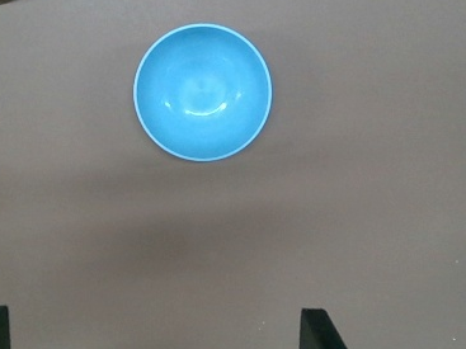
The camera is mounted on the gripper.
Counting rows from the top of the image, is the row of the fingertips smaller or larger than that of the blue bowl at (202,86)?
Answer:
Larger
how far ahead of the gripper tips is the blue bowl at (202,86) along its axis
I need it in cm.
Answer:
36.8 cm
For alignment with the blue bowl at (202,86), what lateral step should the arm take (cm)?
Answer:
Right 2.5 cm
